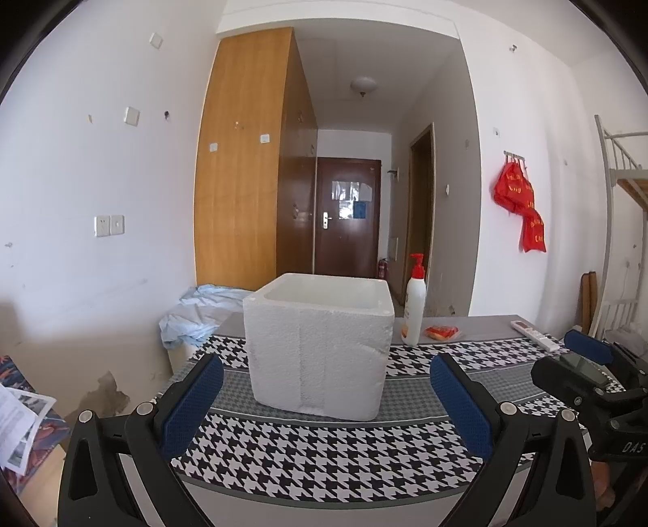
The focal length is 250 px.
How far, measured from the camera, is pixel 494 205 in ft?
4.174

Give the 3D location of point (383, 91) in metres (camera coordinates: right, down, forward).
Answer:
(0.650, -2.147, 2.145)

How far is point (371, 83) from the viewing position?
1.985 metres

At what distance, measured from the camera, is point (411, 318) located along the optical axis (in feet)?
1.656

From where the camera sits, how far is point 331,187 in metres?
3.785

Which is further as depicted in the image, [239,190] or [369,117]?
[369,117]

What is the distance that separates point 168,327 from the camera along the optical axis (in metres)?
1.108

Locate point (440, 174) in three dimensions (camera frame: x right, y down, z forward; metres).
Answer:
(0.994, -0.926, 1.852)

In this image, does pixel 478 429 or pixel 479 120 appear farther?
pixel 479 120

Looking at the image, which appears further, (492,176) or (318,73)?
(318,73)

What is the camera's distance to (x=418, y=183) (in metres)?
2.650

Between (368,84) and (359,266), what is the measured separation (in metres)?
2.753

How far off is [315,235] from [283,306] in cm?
377.5

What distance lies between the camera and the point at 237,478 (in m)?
0.197

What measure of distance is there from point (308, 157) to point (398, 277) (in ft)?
6.365

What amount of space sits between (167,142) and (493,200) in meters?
1.987

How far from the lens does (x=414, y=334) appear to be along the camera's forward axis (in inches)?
20.04
